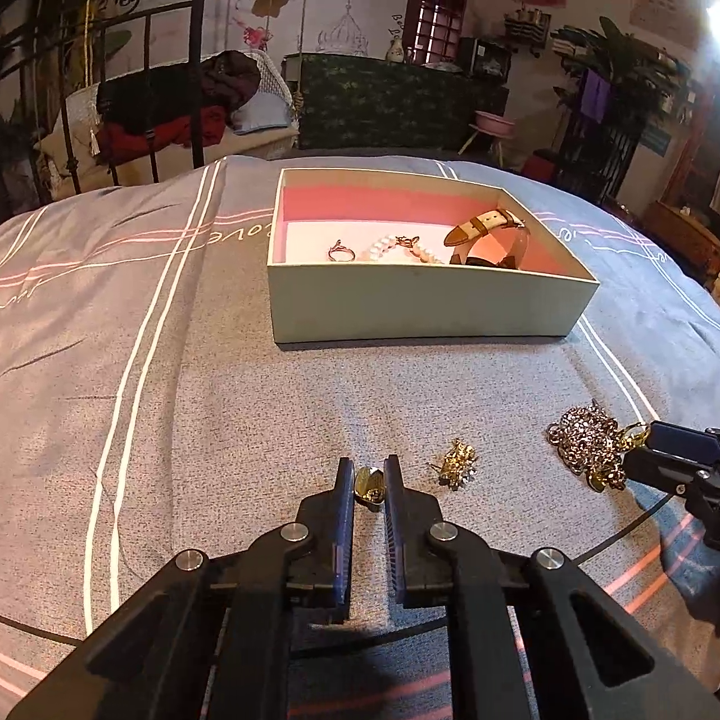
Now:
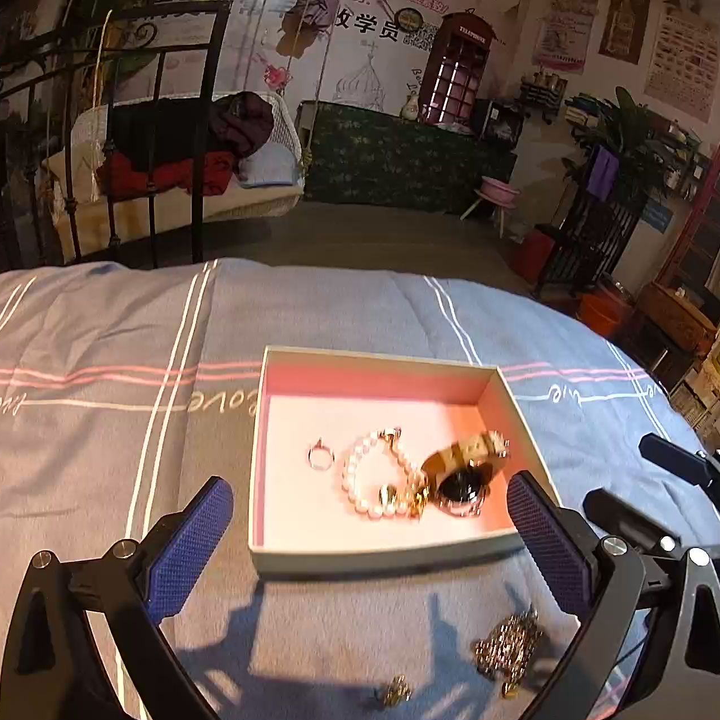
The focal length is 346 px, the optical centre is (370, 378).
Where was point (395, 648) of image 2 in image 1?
[444, 413]
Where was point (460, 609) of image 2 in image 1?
[511, 379]
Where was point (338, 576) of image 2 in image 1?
[368, 340]
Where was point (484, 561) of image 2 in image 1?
[526, 340]
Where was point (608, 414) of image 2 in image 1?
[622, 262]
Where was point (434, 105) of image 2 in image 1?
[419, 47]
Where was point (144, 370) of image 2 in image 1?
[162, 232]
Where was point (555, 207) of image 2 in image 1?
[552, 136]
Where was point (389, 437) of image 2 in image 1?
[408, 241]
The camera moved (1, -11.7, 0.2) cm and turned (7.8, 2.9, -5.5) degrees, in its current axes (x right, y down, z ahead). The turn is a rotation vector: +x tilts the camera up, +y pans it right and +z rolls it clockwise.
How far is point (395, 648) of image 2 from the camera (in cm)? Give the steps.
Match in image 1: (444, 413)
Lens distortion: too large to triangulate
Depth ≈ 15.7 cm
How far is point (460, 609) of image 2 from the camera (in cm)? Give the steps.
Match in image 1: (511, 379)
Lens distortion: too large to triangulate
Depth ≈ 18.2 cm
